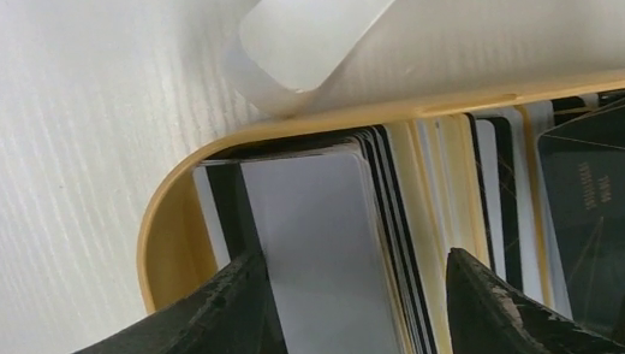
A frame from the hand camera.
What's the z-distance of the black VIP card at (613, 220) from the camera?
15.0 cm or so.
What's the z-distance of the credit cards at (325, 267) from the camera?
14.5 cm or so.
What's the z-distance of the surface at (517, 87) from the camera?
15.6 cm or so.
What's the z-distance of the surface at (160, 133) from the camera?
17.9 cm or so.
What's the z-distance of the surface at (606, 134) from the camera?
14.5 cm or so.
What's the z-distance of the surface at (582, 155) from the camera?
14.5 cm or so.
